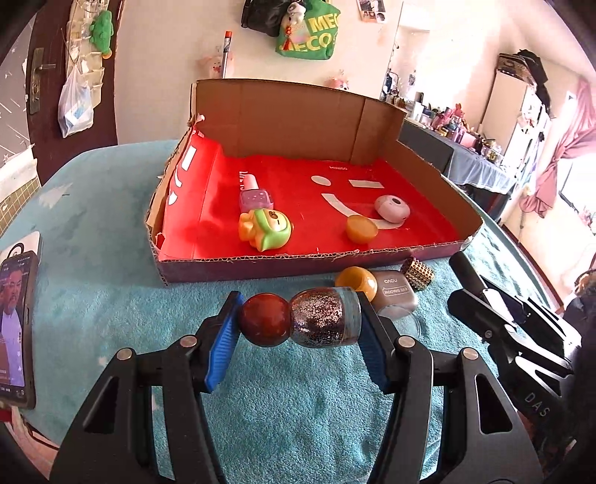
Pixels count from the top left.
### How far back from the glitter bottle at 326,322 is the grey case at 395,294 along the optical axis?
About 8.9 centimetres.

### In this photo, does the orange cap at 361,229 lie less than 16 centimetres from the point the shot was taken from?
No.

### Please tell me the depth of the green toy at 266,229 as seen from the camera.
About 19.5 centimetres.

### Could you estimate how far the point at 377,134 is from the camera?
About 39.0 centimetres.

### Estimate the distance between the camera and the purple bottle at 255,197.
About 24.6 centimetres.

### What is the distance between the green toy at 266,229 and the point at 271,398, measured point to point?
About 13.4 centimetres.

